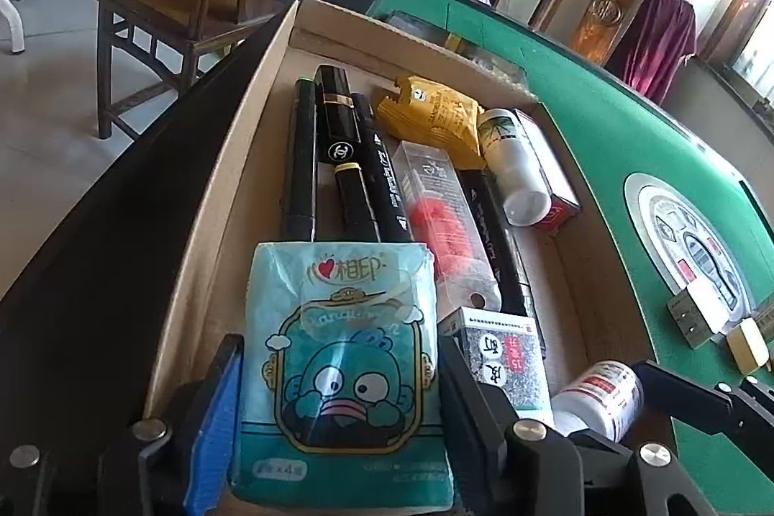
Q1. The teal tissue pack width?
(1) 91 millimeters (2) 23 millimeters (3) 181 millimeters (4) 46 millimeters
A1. (4) 46 millimeters

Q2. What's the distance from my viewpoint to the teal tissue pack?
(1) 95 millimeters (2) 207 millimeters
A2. (1) 95 millimeters

